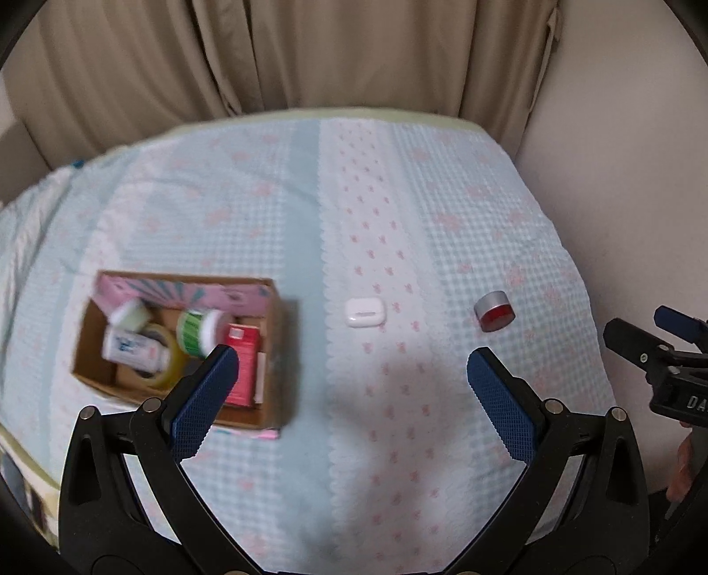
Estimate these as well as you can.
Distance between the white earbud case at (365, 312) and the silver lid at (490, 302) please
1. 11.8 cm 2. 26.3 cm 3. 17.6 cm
3
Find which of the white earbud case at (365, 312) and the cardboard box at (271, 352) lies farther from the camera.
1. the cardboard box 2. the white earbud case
2
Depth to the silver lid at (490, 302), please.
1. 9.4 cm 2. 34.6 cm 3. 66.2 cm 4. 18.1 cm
2
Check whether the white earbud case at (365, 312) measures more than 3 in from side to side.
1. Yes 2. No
2
